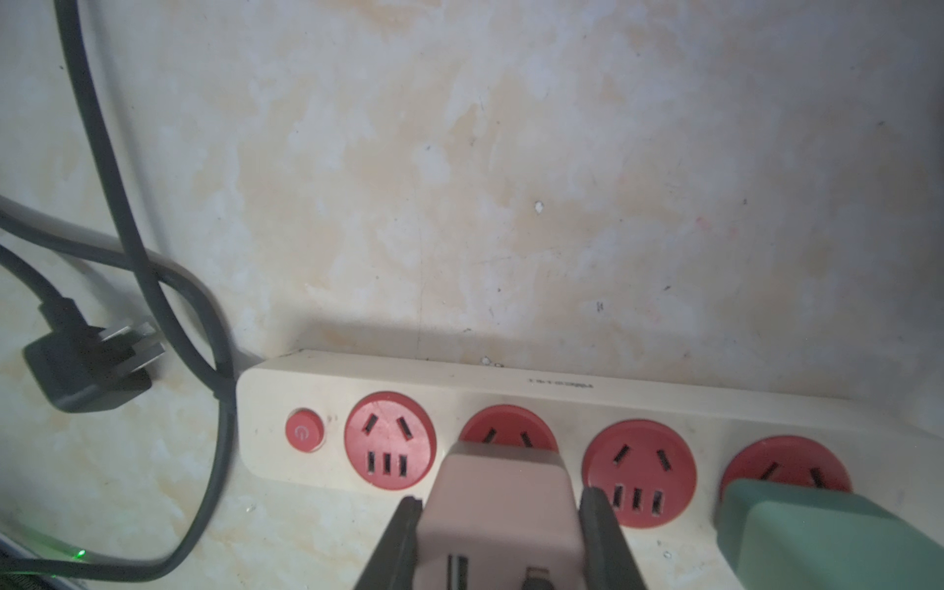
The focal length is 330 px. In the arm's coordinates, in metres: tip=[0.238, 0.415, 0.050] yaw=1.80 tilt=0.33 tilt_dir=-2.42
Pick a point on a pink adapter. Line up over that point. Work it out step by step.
Pink adapter: at (504, 481)
Where the gripper would land: (469, 502)
Offset right in the picture: about 0.010 m
Offset up in the picture: about 0.012 m
Picture right, in the arm's axes = (cos(yaw), sin(yaw)) = (cos(1.80), sin(1.80)) = (-0.227, 0.974)
Picture up, in the arm's axes = (-sin(yaw), cos(yaw)) = (-0.974, -0.227)
Move = offset right * picture right + offset up * picture up = 0.010 * (-0.227, 0.974) + 0.012 * (-0.974, -0.227) = (-0.014, 0.007) m
New position = tip + move = (0.238, 0.415) + (-0.014, 0.007) = (0.224, 0.422) m
Distance to move = sqrt((-0.014)^2 + 0.007^2) = 0.016 m
Already lined up (within 0.02 m)? 0.016 < 0.02, so yes
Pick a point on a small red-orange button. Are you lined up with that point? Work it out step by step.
Small red-orange button: at (305, 432)
Where the gripper would land: (469, 502)
Offset right in the picture: about -0.060 m
Offset up in the picture: about 0.009 m
Picture right, in the arm's axes = (cos(yaw), sin(yaw)) = (cos(1.80), sin(1.80)) = (-0.227, 0.974)
Picture up, in the arm's axes = (-sin(yaw), cos(yaw)) = (-0.974, -0.227)
Move = offset right * picture right + offset up * picture up = -0.060 * (-0.227, 0.974) + 0.009 * (-0.974, -0.227) = (0.005, -0.060) m
New position = tip + move = (0.238, 0.415) + (0.005, -0.060) = (0.243, 0.355) m
Distance to move = sqrt(0.005^2 + (-0.060)^2) = 0.060 m
Lined up (within 0.02 m)? 0.060 >= 0.02, so no
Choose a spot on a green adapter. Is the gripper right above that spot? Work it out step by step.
Green adapter: at (817, 531)
Where the gripper would land: (469, 502)
Offset right in the picture: about 0.084 m
Offset up in the picture: about 0.006 m, ignoring height (the point only appears below the landing spot because of the viewpoint)
Picture right, in the arm's axes = (cos(yaw), sin(yaw)) = (cos(1.80), sin(1.80)) = (-0.227, 0.974)
Picture up, in the arm's axes = (-sin(yaw), cos(yaw)) = (-0.974, -0.227)
Move = offset right * picture right + offset up * picture up = 0.084 * (-0.227, 0.974) + 0.006 * (-0.974, -0.227) = (-0.025, 0.080) m
New position = tip + move = (0.238, 0.415) + (-0.025, 0.080) = (0.213, 0.495) m
Distance to move = sqrt((-0.025)^2 + 0.080^2) = 0.084 m
Lined up (within 0.02 m)? 0.084 >= 0.02, so no
